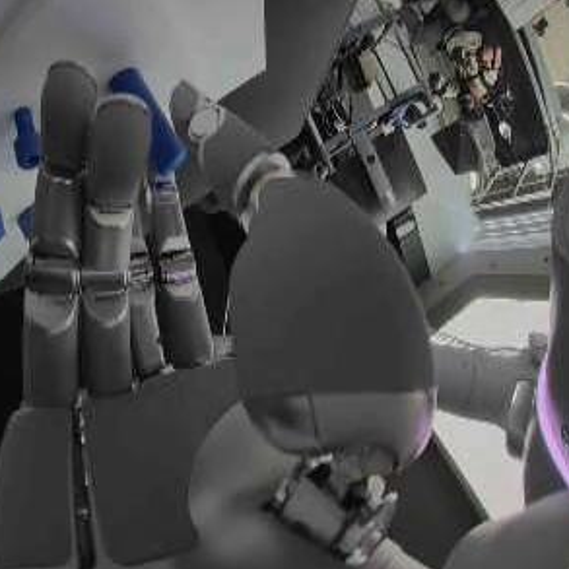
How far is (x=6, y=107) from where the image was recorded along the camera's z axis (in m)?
0.050

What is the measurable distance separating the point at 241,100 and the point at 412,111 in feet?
4.681

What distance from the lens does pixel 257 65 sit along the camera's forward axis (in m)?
0.168

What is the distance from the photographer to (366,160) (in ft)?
3.831

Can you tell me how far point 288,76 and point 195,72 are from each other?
140 millimetres

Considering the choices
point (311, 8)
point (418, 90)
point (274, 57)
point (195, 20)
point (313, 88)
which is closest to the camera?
point (195, 20)

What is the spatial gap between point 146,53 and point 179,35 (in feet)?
0.059

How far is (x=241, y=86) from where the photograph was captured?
19.7cm

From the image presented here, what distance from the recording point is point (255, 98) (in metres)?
0.238

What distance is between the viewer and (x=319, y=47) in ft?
0.683

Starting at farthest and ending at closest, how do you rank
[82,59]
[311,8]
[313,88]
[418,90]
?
[418,90] → [313,88] → [311,8] → [82,59]

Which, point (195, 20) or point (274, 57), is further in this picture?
point (274, 57)

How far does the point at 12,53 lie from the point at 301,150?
1451 mm

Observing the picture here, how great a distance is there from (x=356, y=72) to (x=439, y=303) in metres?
2.760

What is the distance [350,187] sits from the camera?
1270 millimetres

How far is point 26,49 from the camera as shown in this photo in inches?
1.57

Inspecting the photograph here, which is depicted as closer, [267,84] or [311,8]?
[311,8]

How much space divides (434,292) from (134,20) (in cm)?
386.6

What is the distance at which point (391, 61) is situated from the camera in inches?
97.88

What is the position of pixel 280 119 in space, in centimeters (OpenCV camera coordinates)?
(0.1, -20.0, 36.5)

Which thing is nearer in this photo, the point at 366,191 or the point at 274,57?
the point at 274,57

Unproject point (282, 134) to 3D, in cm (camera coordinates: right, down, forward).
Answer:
(0.4, -22.7, 46.5)

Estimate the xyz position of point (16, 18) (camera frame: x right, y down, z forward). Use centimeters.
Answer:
(-7.7, -6.1, 3.0)
